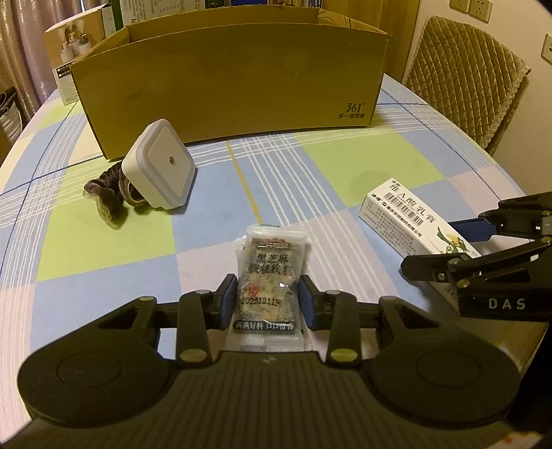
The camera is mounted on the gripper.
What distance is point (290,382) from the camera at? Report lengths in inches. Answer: About 2.0 inches
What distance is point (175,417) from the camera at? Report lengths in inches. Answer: About 1.5 inches
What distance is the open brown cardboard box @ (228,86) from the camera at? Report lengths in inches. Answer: About 9.1 inches
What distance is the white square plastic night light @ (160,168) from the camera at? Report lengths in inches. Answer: About 7.4 inches
